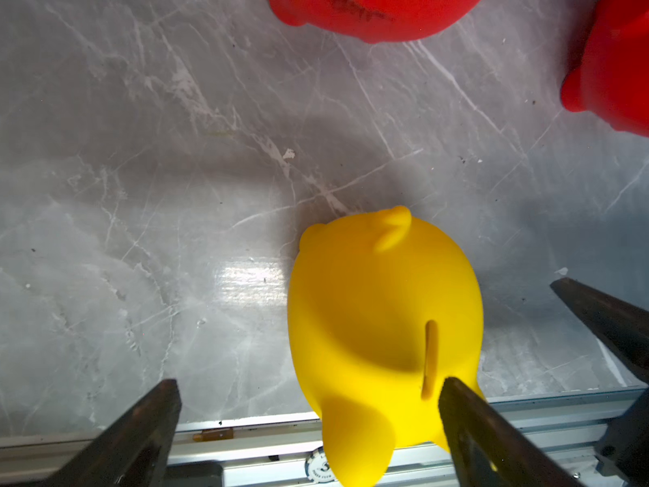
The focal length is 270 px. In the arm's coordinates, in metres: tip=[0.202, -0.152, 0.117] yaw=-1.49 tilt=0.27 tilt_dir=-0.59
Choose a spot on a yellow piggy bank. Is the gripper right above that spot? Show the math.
Yellow piggy bank: pixel (381, 329)
Where the gripper would land: (302, 346)
Offset right in the image ~ 0.029 m
Offset up in the image ~ 0.015 m
Image right, in the arm's axes = (cos(yaw), sin(yaw)) = (cos(-1.49), sin(-1.49)) = (0.081, -0.997)
Image up, in the arm's axes = (-sin(yaw), cos(yaw)) = (0.997, 0.081)
Move = offset right * image right + offset up * image up = 0.029 * (0.081, -0.997) + 0.015 * (0.997, 0.081) = (0.017, -0.028) m
Goal = tip + move = (0.202, -0.152) + (0.017, -0.028) = (0.219, -0.180) m
Distance to move = sqrt(0.017**2 + (-0.028)**2) = 0.033 m
Lined up (within 0.02 m)? 0.033 >= 0.02, so no
